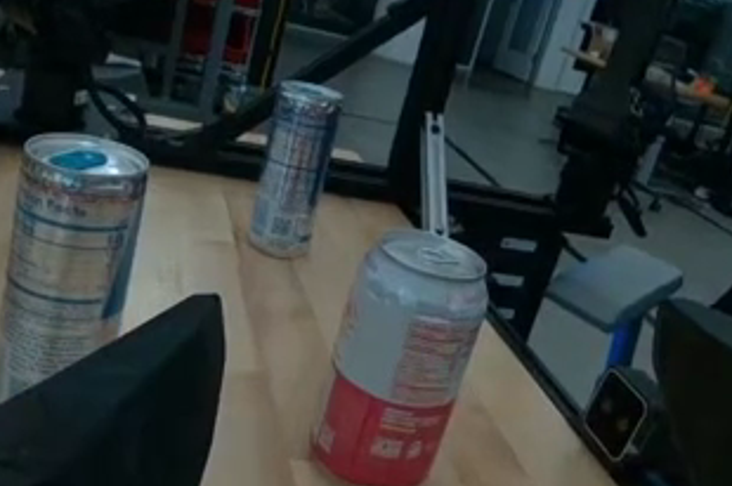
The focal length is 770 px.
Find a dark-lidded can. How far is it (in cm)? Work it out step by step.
Pixel: (305, 116)
Endpoints: (276, 256), (313, 85)
Apparent size = √((313 − 276)² + (256 − 85)²) = 175 px
True size ≈ 14.2 cm
Depth = focal length × true size ÷ apparent size = 770 × 14.2 ÷ 175 = 62.5 cm
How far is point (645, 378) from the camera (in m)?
0.46
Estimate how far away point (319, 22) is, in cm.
496.5
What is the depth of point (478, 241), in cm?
88.7
